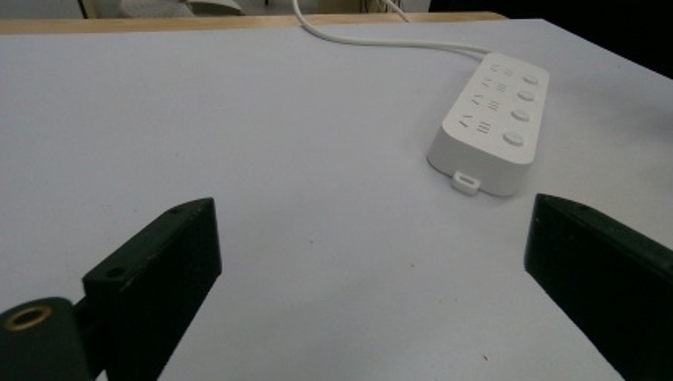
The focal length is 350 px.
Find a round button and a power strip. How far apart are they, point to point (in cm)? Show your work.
Round button: at (513, 137), depth ~ 24.7 cm
Power strip: at (484, 145), depth ~ 23.7 cm
Difference across the image ~ 2.6 cm
Depth difference = 24.7 - 23.7 = 1.0 cm
Total distance = sqrt(difference across the image**2 + depth difference**2) = sqrt(2.6**2 + 1.0**2) = 2.8 cm
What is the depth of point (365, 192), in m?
0.230
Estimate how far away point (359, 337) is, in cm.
16.1
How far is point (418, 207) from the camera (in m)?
0.229
